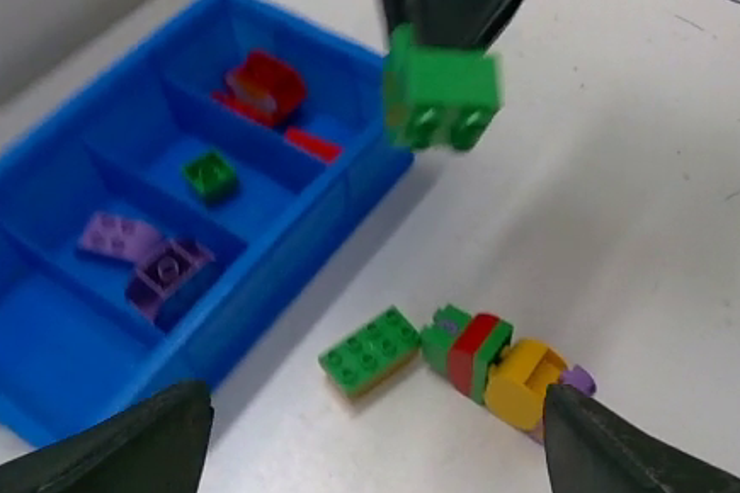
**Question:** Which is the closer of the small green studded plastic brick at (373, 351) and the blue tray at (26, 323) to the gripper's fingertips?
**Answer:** the small green studded plastic brick

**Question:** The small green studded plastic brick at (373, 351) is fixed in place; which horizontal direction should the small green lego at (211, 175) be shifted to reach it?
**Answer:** right

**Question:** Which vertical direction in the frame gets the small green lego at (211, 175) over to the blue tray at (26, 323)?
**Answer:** down

